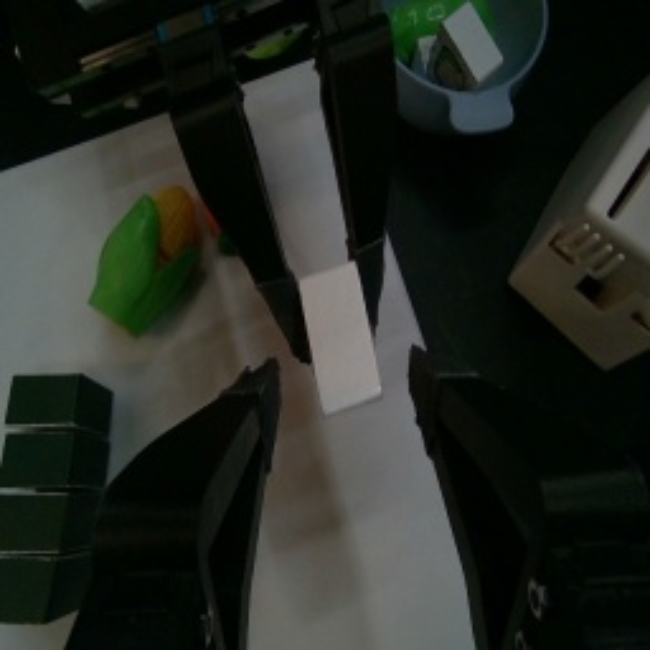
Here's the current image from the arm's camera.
Prompt: depth of the blue bowl located at (491, 97)
Response: 233 millimeters.

Prompt: distance camera the grey box located at (597, 229)
Response: 161 millimeters.

Prompt: distance from camera to the white sheet located at (102, 179)?
Response: 271 millimeters.

Prompt: Please report the distance between the lens and point (603, 69).
Response: 305 millimeters.

Prompt: Depth to the green toy located at (148, 255), please.
Response: 214 millimeters.

Prompt: Measure the green toy located at (148, 255) to the blue bowl located at (491, 97), straight line.
Response: 206 millimeters.

Prompt: depth of point (547, 298)
Response: 235 millimeters.

Prompt: How far into the scene is point (445, 41), counting from the camera?
Response: 249 millimeters.

